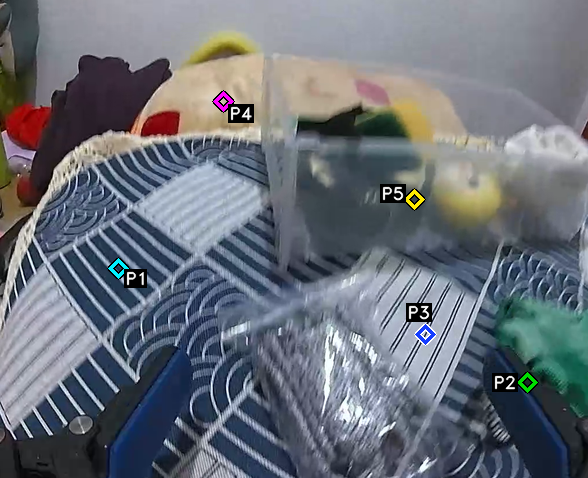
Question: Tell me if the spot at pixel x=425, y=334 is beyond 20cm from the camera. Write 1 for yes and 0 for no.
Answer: 0

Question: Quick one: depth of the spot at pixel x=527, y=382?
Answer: 8cm

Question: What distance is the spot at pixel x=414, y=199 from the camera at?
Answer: 18cm

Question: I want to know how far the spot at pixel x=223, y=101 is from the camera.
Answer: 61cm

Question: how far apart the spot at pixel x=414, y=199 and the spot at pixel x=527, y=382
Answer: 12cm

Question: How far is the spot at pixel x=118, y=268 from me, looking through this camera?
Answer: 19cm

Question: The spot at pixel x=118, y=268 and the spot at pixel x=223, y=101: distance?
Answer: 50cm

